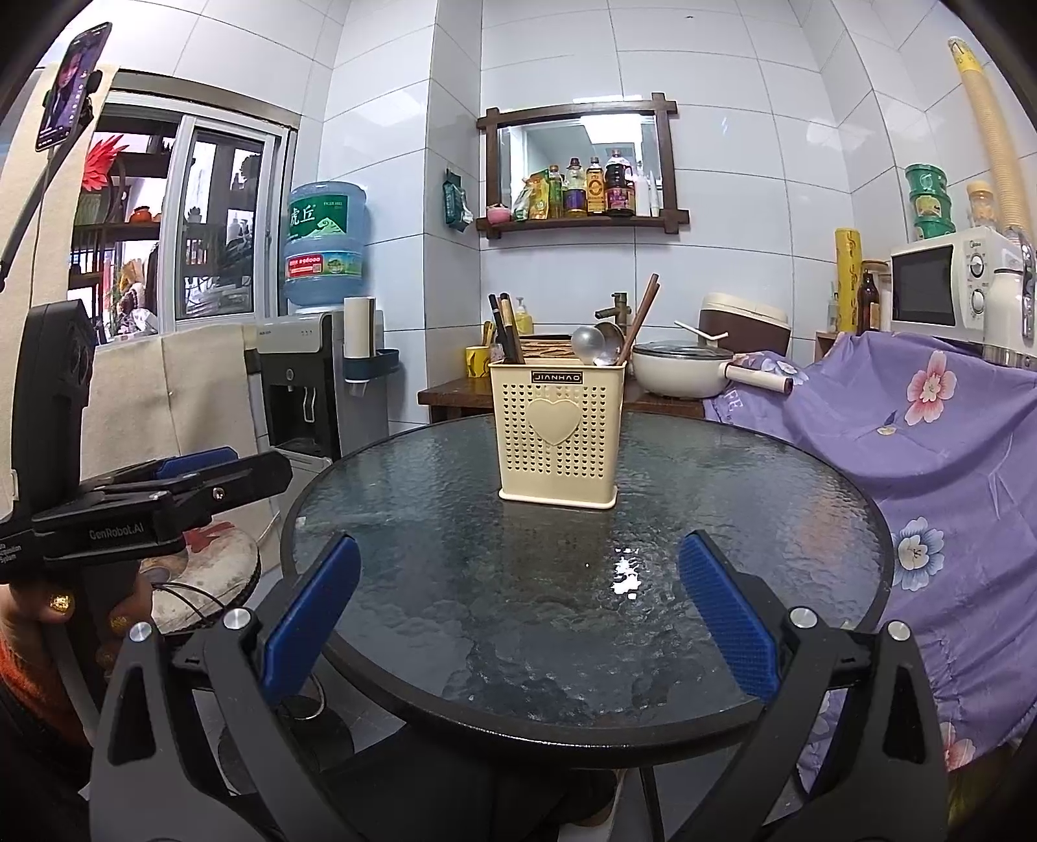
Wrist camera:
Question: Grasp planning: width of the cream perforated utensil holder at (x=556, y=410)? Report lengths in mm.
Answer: 134

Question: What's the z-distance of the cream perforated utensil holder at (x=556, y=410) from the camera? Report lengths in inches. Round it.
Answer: 16

